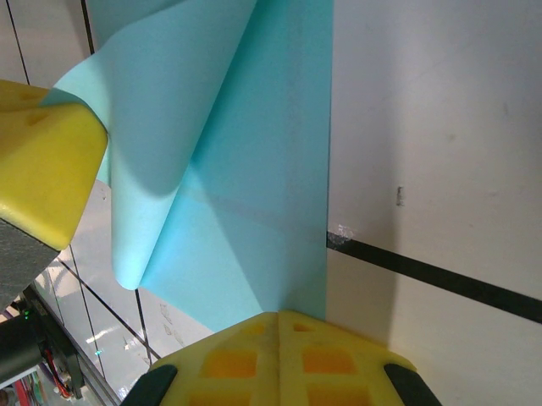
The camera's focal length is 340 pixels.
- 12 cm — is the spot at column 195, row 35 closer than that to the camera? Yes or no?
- Yes
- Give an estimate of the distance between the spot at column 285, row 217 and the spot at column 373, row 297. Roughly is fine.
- Approximately 3 cm
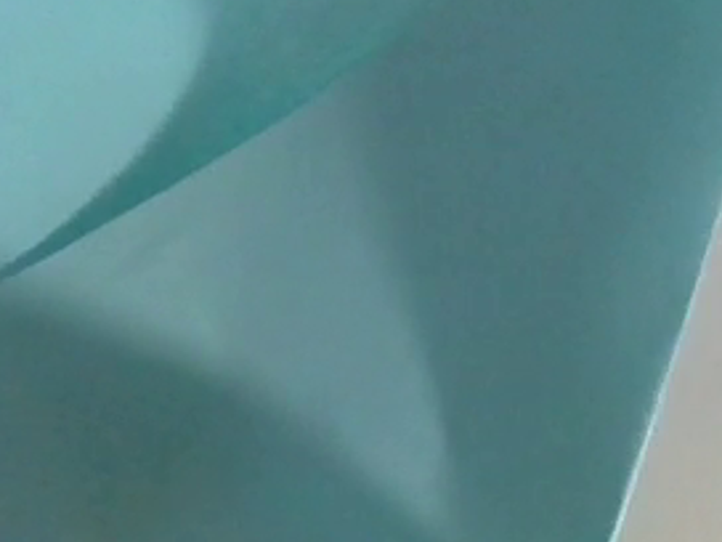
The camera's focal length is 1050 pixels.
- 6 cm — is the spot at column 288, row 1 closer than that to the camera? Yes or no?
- No
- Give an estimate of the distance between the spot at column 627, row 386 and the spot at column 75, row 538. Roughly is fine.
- Approximately 7 cm
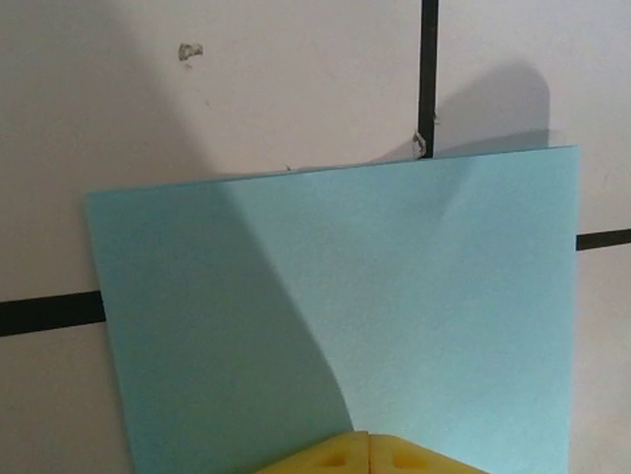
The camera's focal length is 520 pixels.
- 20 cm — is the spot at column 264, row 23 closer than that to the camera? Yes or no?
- Yes
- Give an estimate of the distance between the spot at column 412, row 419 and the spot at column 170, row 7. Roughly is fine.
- Approximately 8 cm
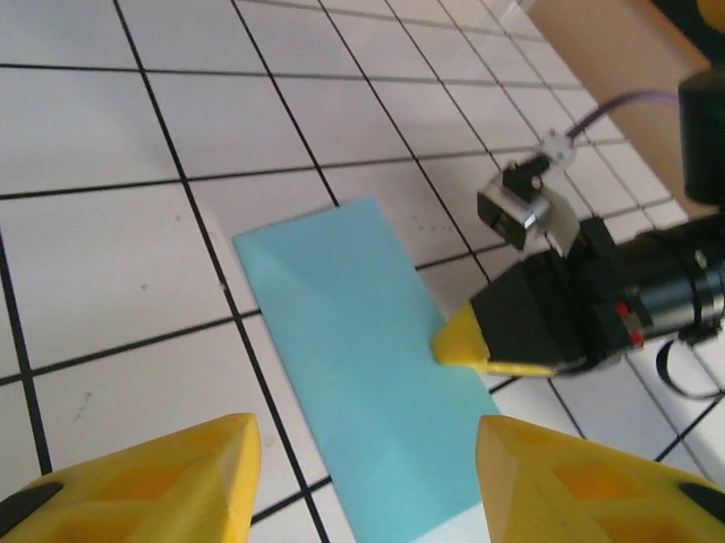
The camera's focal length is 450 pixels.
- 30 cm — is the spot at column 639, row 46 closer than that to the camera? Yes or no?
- No
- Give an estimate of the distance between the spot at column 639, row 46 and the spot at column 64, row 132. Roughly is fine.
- Approximately 72 cm
